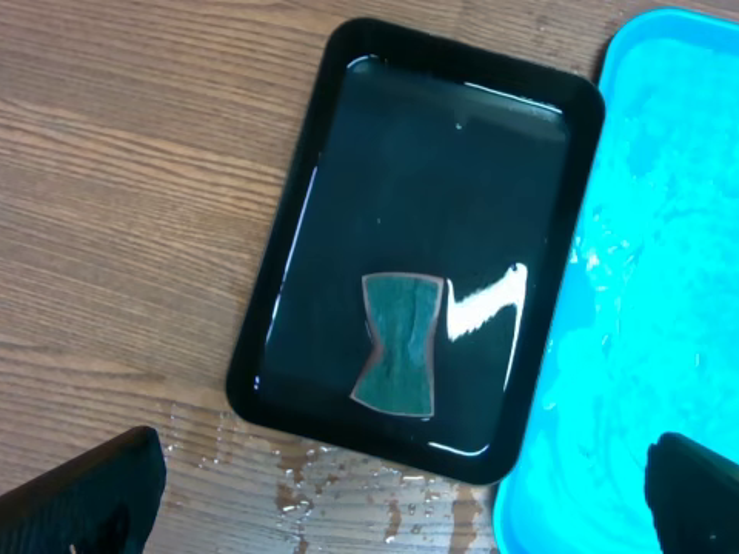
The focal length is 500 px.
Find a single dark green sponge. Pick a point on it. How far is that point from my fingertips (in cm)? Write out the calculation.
Where the fingertips would meet: pixel (402, 455), depth ≈ 9.5 cm
Single dark green sponge: pixel (401, 342), depth ≈ 32.1 cm
Forward = object depth - fingertip depth = 32.1 - 9.5 = 22.6 cm
Right of the fingertips ≈ -0.3 cm
Down from the fingertips ≈ 0.7 cm
Total distance = √(forward² + right² + down²) = √(22.6² + (-0.3)² + 0.7²) = 22.6 cm
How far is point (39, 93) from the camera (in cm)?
35.5
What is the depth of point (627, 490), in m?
0.340
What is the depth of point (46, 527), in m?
0.065
